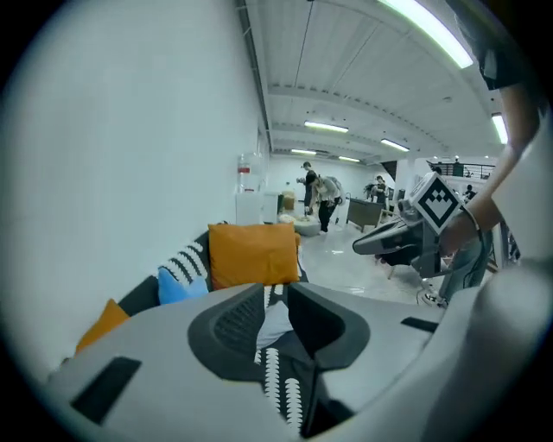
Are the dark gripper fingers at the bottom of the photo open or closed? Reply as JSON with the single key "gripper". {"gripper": "open"}
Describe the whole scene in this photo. A wide-angle, round-edged view shows a large white room with a plain wall on the left and strip lights on the ceiling. Several cushions sit near the wall, with a gripper in the foreground. People are standing further back, and someone's arm is near a handheld device with a black and white square marker on the right.
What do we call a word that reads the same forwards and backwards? It is called a palindrome.
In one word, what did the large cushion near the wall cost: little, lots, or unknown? Unknown
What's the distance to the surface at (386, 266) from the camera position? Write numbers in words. Five feet.
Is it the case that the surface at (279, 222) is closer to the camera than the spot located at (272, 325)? No.
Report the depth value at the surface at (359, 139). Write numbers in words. Thirteen feet.
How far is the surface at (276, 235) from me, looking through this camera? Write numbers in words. Three feet.
